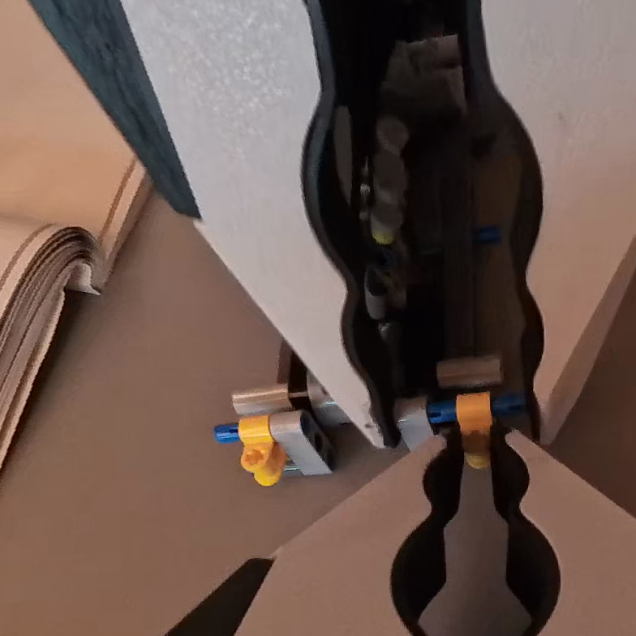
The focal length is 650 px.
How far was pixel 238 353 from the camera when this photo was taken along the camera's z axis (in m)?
0.215

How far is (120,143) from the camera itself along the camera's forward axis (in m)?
0.283

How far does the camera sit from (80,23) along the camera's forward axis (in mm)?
111

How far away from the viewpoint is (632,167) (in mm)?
101

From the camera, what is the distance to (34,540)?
0.671 feet
